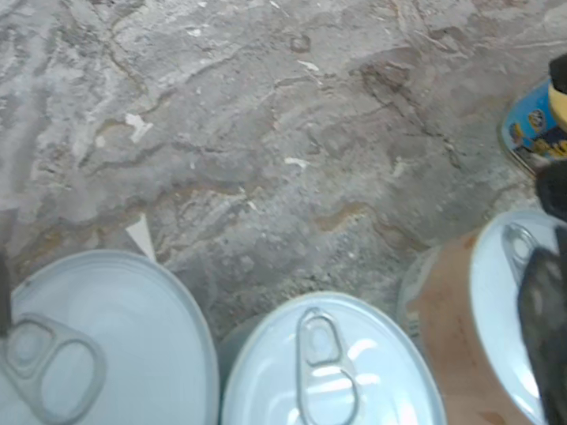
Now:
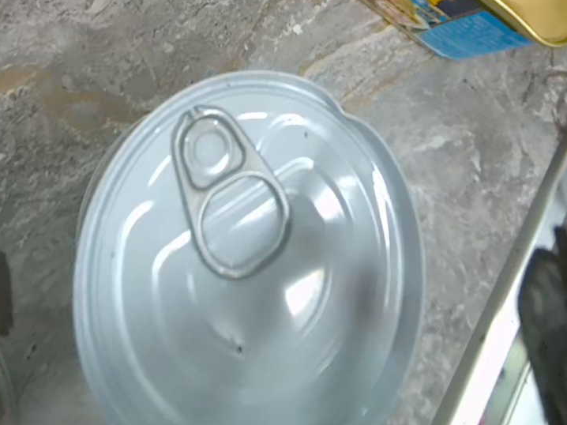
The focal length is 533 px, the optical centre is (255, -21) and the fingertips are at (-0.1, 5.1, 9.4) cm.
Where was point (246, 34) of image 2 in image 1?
[485, 209]
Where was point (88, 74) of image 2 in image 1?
[395, 215]
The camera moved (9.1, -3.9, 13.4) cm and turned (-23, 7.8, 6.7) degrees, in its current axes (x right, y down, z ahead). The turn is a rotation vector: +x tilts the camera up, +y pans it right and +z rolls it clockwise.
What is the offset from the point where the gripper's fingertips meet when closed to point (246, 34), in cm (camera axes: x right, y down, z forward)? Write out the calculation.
Same point in image 1: (485, 209)
Lens distortion: small
Corrected for the turn = (485, 209) rotated by (23, -7.8, -6.7) degrees = (400, -43)
Shift in x = 400 - 246 = 154 px
Pixels from centre = 400 - 255 = 145 px
Depth = (focal length * move right - pixels from centre * move ahead) / shift = (533 * 9.1 - 145 * 13.4) / 154 = (4850.3 - 1943) / 154 = 2907.3 / 154 = 18.9 cm
Right of the camera ~ -0.3 cm
Down from the camera ~ 1.8 cm
From the fingertips = (right, down, depth) - fingertips = (-0.3, 1.8, 18.9) - (-0.1, 5.1, 9.4) = (-0.2, -3.3, 9.5) cm
Between the fingers? no
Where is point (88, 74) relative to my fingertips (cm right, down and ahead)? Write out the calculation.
Same point in image 1: (395, 215)
Lens distortion: small
Corrected for the turn = (395, 215) rotated by (23, -7.8, -6.7) degrees = (323, -27)
Shift in x = 323 - 88 = 235 px
Pixels from centre = 323 - 255 = 68 px
Depth = (focal length * move right - pixels from centre * move ahead) / shift = (533 * 9.1 - 68 * 13.4) / 235 = (4850.3 - 911.2) / 235 = 3939.1 / 235 = 16.8 cm
Right of the camera ~ -5.3 cm
Down from the camera ~ 2.8 cm
From the fingertips = (right, down, depth) - fingertips = (-5.3, 2.8, 16.8) - (-0.1, 5.1, 9.4) = (-5.2, -2.3, 7.4) cm
Between the fingers? no
